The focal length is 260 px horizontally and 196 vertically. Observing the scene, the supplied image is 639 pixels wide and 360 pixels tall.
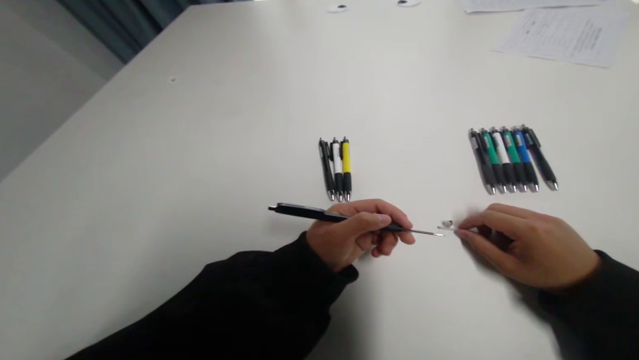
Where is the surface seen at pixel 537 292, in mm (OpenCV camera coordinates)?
(209, 144, 225)

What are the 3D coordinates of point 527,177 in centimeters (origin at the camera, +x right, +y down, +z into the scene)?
(26.8, -0.4, 29.7)

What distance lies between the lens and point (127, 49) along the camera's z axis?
3.944 ft

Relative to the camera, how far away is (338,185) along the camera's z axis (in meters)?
0.352

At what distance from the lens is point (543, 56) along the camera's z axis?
0.437 metres

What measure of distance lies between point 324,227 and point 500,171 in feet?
0.832

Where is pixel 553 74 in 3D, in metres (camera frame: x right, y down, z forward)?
(0.437, -0.260, 0.412)

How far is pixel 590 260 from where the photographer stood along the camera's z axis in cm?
19.2

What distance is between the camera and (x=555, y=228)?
20.3 cm

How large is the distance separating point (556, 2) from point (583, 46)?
254 mm

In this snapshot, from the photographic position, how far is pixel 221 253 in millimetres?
333

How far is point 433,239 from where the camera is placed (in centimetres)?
29.0

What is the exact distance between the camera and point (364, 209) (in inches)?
10.04

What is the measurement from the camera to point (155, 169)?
0.432m
